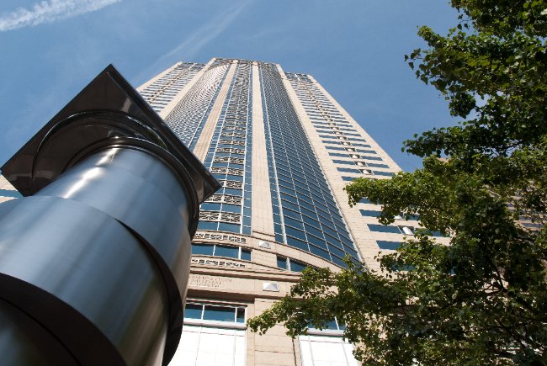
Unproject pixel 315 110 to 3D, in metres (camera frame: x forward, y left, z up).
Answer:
(64.63, -6.26, 10.95)

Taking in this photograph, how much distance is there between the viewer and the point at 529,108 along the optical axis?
6.86 meters

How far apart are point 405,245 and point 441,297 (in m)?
2.35

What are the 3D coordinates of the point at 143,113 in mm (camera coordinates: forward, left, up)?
(5191, 1596, 857)

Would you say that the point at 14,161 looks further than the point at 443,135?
No

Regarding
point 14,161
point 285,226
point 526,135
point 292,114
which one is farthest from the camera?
point 292,114

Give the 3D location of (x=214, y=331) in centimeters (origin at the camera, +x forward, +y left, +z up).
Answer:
(1407, 194, -481)

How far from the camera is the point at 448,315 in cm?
682

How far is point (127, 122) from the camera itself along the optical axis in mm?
5108

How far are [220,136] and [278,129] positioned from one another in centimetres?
971

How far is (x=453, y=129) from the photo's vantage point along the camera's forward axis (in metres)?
8.64

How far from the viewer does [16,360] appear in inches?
94.9

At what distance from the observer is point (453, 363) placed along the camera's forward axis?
7.13m

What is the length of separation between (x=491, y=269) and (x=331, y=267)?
15337mm

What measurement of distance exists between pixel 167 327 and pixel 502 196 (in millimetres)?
7123

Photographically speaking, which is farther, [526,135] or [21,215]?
[526,135]

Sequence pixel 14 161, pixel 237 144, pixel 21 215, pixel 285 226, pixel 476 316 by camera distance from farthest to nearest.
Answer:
pixel 237 144 → pixel 285 226 → pixel 476 316 → pixel 14 161 → pixel 21 215

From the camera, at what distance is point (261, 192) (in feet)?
92.1

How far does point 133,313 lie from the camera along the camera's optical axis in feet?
9.77

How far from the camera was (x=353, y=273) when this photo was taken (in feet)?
26.3

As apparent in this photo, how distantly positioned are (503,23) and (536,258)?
4.19 meters

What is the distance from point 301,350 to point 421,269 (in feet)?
24.1

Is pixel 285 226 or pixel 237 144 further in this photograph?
pixel 237 144
